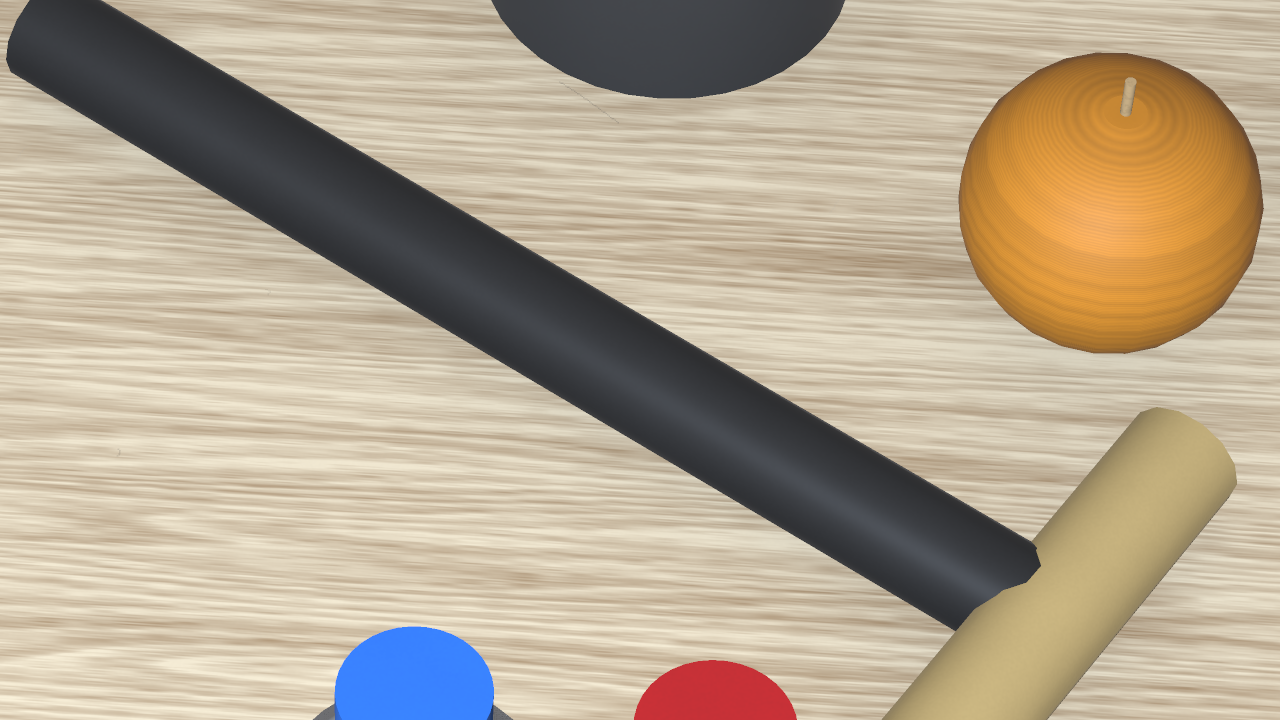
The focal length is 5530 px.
Operator: From the camera, how far is the point at 1041,220? [cm] Digits only.
Robot: 120.2
Operator: depth of the point at 965,667
[cm] Digits only.
Robot: 115.6
Operator: Which of the point at 351,715 or the point at 1198,328 is the shorter distance from the camera?
Robot: point at 351,715
Operator: Is distance camera to the point at 1123,606 smaller than 50 centimetres?
Robot: No
